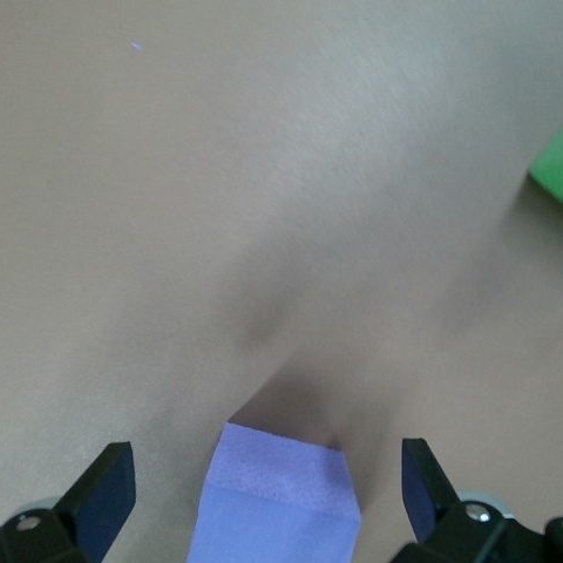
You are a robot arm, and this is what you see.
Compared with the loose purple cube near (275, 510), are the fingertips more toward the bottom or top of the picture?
Top.
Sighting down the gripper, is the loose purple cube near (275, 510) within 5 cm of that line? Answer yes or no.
Yes.
